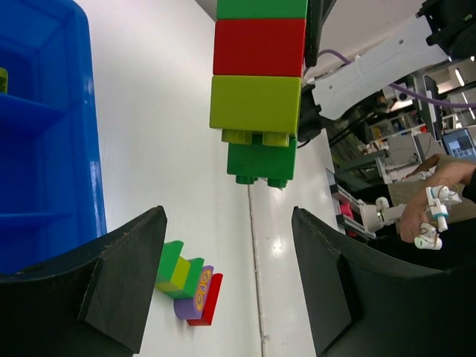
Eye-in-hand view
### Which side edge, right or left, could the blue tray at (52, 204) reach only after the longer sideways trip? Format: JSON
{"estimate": "right"}

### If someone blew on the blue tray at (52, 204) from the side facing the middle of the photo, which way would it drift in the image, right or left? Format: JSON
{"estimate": "left"}

